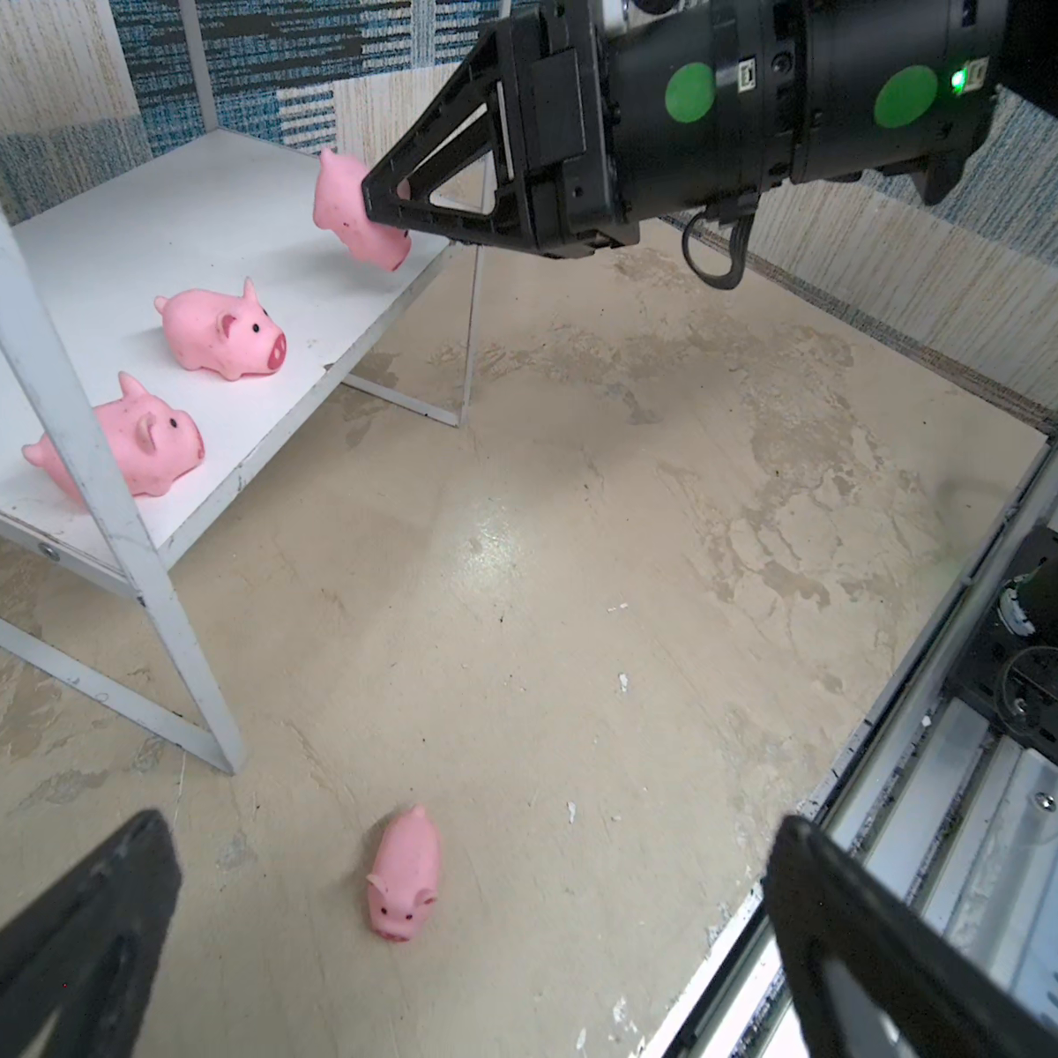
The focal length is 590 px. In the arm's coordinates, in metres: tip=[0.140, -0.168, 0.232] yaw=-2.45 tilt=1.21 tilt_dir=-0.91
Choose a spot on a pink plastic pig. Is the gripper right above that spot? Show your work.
Pink plastic pig: pixel (220, 332)
Where the gripper would land: (428, 1006)
Offset right in the picture ~ -0.094 m
Offset up in the picture ~ 0.179 m
Picture right, in the arm's axes = (cos(yaw), sin(yaw)) = (cos(-2.45), sin(-2.45)) = (-0.770, -0.638)
Picture up, in the arm's axes = (-sin(yaw), cos(yaw)) = (0.638, -0.770)
Move = offset right * picture right + offset up * picture up = -0.094 * (-0.770, -0.638) + 0.179 * (0.638, -0.770) = (0.187, -0.078) m
Target = tip + move = (0.140, -0.168) + (0.187, -0.078) = (0.327, -0.246) m
Length of the move = sqrt(0.187**2 + (-0.078)**2) = 0.203 m
Lined up (within 0.02 m)? 0.203 >= 0.02, so no
